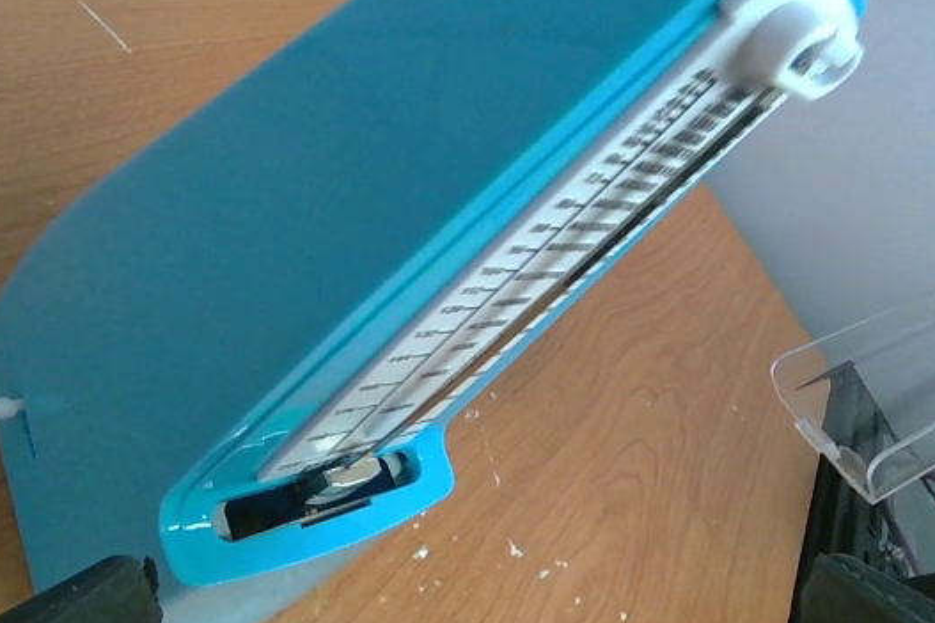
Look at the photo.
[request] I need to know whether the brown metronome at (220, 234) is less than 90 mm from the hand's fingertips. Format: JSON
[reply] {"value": null}
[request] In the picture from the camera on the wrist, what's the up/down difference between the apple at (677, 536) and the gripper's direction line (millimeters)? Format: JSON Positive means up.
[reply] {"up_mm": null}
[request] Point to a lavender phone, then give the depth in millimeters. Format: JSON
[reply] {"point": null, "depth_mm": null}
